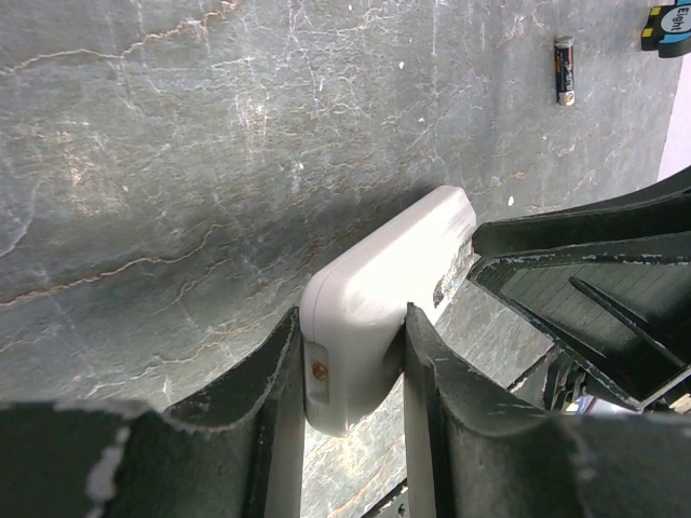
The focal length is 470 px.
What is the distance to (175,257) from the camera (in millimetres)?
132

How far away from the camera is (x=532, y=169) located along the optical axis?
30.0 cm

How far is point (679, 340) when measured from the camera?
0.166 metres

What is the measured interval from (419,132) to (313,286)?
0.111 m

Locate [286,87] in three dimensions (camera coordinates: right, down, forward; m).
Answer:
(-0.018, -0.054, 0.146)

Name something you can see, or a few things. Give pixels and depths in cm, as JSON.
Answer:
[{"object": "remote", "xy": [389, 281], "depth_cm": 13.0}]

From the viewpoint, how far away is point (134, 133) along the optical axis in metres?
0.117

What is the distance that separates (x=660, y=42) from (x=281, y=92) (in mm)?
420

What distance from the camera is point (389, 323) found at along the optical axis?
126mm

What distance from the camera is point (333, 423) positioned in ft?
0.414

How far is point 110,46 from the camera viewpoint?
0.356 ft

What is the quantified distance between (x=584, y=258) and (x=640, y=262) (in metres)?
0.018

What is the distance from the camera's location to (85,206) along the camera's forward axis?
112 millimetres

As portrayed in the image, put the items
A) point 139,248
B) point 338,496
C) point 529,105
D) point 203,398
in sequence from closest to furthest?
point 203,398 < point 139,248 < point 338,496 < point 529,105

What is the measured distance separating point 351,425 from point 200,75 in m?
0.103

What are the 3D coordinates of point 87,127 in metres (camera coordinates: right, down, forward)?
(-0.059, -0.030, 0.109)

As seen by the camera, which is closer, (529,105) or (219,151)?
(219,151)

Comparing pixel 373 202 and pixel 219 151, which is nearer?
pixel 219 151
